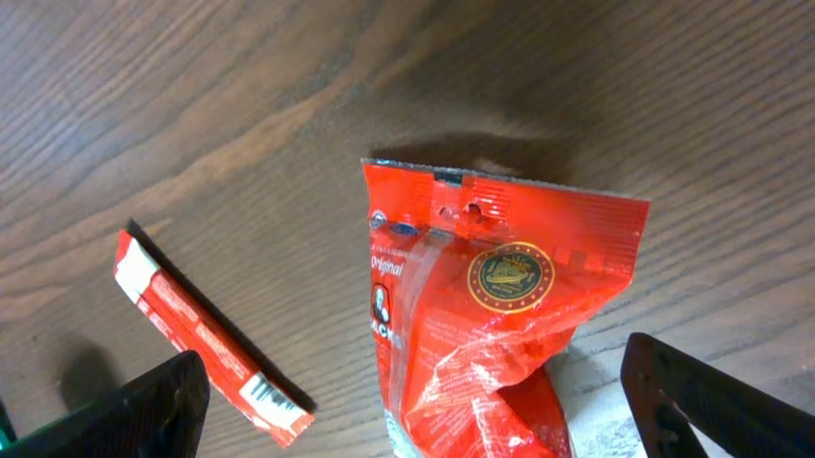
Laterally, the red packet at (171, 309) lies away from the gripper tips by thirteen centimetres left.
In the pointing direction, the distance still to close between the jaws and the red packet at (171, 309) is twelve centimetres.
